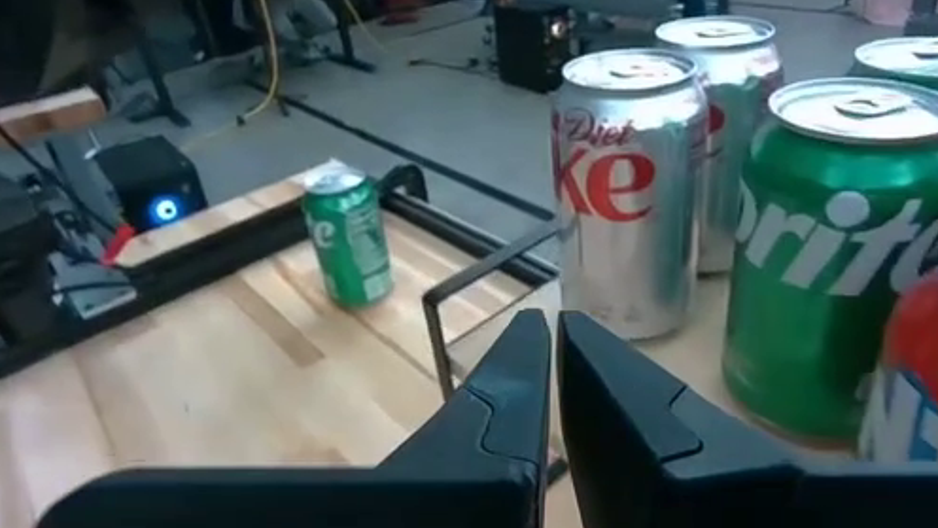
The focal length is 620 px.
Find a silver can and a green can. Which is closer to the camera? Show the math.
Silver can: pixel (725, 42), depth ≈ 27.5 cm
Green can: pixel (343, 211), depth ≈ 52.9 cm
Compare the depths: 27.5 < 52.9
Answer: silver can
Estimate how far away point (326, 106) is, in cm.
379.7
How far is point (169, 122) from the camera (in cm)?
381.4
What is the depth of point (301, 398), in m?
0.490
